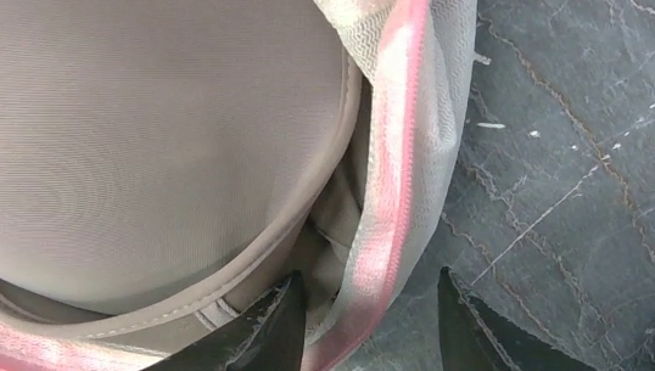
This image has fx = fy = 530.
What's the range from the camera to the point at (96, 113)? (Unit: centimetres)
=> 13.9
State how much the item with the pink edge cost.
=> The photo can't show what it cost, so I can't tell.
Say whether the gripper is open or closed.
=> Open, with fingers apart.
which one is more distant pixel (314, 263) or pixel (522, 346)
=> pixel (314, 263)
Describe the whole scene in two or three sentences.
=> A soft fabric item with a beige-grey inner panel, pale mesh and a pink zipper-like edge fills the left and middle of the view. It rests on a dark grey surface with brownish veins and white scratches. Two dark gripper fingers reach in from the bottom edge.
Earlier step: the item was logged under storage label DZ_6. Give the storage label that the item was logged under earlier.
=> The item was logged under storage label DZ_6.
